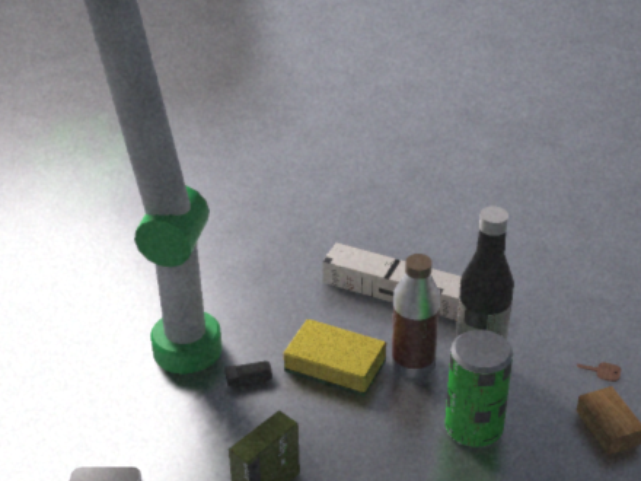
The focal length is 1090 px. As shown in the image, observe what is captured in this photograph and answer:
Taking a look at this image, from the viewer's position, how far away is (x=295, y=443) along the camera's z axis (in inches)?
45.06

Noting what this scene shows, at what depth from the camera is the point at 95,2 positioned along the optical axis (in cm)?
103.8

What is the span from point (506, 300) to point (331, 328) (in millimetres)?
227

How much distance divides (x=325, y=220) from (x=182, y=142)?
30.3 centimetres

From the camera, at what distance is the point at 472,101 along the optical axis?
1.798 meters

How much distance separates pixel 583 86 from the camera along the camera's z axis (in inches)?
72.16

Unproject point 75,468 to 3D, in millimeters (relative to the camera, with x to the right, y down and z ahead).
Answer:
(-261, 243, 1181)

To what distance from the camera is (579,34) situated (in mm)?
1986

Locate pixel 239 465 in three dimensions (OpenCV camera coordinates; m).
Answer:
(-0.081, 0.226, 1.105)

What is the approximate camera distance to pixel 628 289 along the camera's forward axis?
141.2 cm

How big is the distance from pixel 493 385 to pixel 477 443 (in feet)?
0.292

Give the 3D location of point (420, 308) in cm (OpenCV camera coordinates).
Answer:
(11.2, 7.6, 122.4)

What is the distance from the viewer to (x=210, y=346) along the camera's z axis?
1293 millimetres

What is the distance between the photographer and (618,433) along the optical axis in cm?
118.2

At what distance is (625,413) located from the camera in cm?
120.5
